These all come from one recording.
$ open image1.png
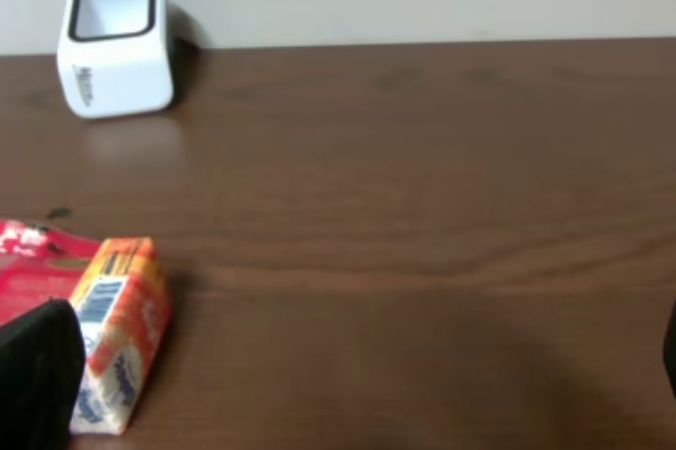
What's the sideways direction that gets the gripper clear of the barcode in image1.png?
right
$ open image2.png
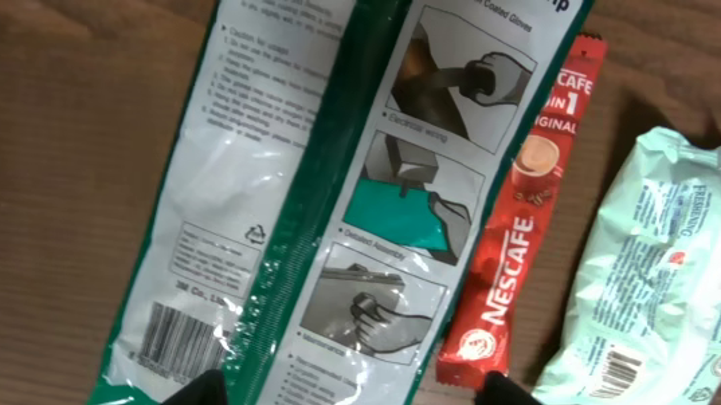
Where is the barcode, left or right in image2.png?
left
